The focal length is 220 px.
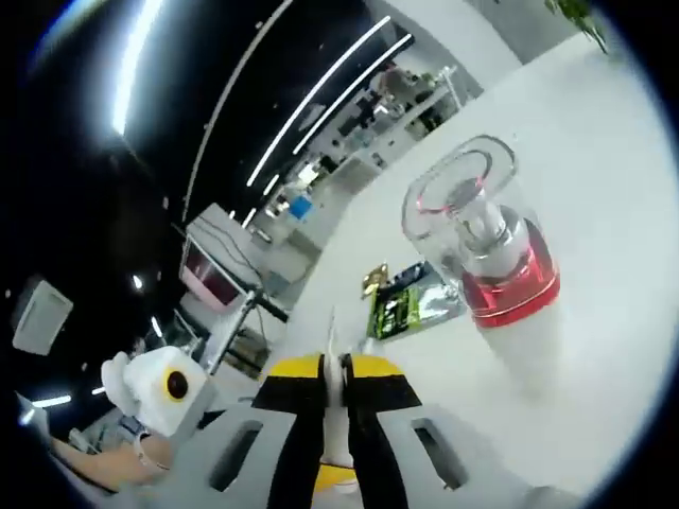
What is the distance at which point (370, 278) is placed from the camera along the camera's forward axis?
1.386 feet

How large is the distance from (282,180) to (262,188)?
0.49 metres

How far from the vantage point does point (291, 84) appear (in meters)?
2.98

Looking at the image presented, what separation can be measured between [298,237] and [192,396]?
354.3 centimetres

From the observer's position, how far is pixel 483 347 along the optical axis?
0.16 m

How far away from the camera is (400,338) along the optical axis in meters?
0.26

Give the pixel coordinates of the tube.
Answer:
[333, 419]

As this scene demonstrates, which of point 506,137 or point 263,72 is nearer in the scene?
point 506,137

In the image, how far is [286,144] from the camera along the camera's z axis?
4.28 meters

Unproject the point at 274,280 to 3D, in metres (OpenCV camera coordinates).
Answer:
(-1.164, 0.462, 4.093)

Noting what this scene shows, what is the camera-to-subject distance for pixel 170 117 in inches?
68.79

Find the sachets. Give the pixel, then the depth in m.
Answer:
(408, 302), 0.285 m

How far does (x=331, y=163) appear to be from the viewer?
15.105 ft

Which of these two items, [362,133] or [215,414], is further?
[362,133]

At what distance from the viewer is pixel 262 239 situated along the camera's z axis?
4249mm

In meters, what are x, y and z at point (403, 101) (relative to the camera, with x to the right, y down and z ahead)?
(1.088, -2.507, 2.906)

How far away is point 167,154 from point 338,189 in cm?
245.5

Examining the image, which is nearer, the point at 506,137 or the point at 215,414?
the point at 215,414

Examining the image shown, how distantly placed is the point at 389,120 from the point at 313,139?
172.6 cm
